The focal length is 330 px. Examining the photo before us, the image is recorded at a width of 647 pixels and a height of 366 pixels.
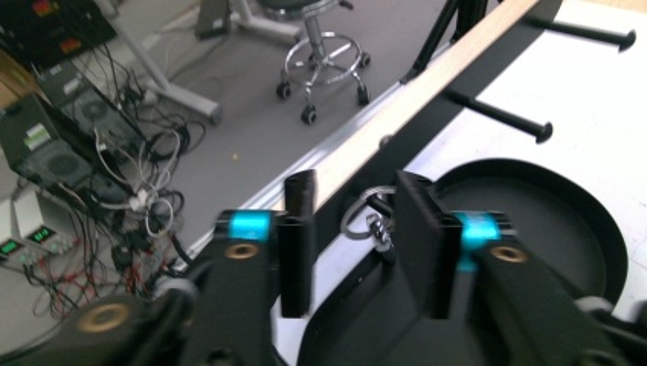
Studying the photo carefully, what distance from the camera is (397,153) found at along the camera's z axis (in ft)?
0.470

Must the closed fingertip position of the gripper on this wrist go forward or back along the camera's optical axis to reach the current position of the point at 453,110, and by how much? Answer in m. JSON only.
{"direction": "forward", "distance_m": 0.046}

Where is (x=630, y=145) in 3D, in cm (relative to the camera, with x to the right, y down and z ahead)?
(29.6, -3.6, 31.7)

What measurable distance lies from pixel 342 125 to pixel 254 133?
383 millimetres

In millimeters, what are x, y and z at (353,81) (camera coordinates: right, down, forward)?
(131, -450, 1467)

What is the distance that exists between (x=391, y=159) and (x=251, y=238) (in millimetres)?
83

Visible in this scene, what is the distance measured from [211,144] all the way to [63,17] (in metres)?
1.356

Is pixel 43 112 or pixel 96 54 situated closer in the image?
pixel 43 112

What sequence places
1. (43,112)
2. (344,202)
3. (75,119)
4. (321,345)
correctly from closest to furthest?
(344,202)
(321,345)
(43,112)
(75,119)

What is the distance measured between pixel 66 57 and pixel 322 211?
2.591m

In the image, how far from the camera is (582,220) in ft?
0.936

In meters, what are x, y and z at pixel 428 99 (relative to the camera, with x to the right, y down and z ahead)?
(0.046, -0.036, 0.144)

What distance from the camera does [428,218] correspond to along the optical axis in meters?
0.079

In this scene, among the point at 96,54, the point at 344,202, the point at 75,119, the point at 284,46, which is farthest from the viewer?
the point at 96,54

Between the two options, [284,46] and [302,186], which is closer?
[302,186]

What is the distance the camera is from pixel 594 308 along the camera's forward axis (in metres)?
0.058

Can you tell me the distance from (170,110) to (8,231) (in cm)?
78.7

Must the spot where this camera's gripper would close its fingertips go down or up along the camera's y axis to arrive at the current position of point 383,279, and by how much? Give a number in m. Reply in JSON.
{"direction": "down", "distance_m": 0.078}

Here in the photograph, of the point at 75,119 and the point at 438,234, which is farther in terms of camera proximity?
the point at 75,119

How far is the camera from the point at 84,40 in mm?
2015

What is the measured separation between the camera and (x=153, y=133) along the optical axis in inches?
61.20

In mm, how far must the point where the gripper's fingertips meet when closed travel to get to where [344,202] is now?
19

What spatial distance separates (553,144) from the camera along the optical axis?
0.334 m

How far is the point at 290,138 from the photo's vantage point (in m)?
1.361

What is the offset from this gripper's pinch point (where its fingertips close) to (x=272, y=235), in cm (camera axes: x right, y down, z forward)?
(-2.2, 0.5, -3.6)

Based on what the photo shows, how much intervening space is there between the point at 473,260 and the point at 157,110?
72.15 inches

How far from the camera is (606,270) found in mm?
260
